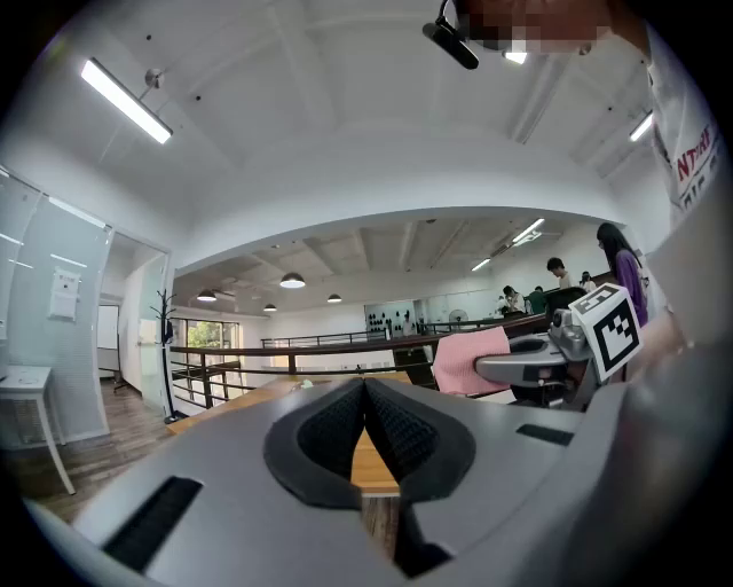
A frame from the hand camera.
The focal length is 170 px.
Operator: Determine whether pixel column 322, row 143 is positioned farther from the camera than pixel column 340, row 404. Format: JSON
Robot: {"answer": true}
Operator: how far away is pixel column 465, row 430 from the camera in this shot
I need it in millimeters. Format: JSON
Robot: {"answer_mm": 47}
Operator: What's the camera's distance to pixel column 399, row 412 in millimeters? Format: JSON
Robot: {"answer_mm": 72}
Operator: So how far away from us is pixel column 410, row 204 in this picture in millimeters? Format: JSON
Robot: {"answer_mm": 1431}
